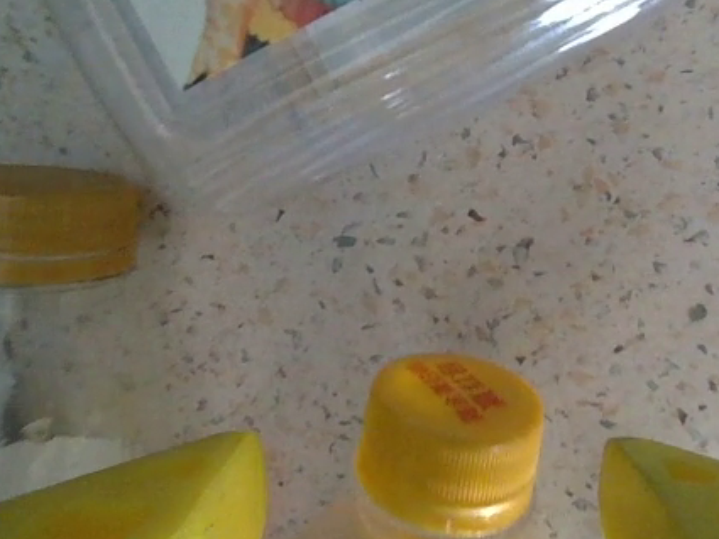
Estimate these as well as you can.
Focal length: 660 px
### Can you tell how far the spot at x=124, y=65 is from the camera, in centimeters? A rough figure will do.
8 cm

### The spot at x=315, y=397 vs the spot at x=581, y=222: is the first one nearer the camera? Answer yes or no.
no

### How do the spot at x=110, y=409 and the spot at x=554, y=196 compare, which is closer to the camera?
the spot at x=554, y=196

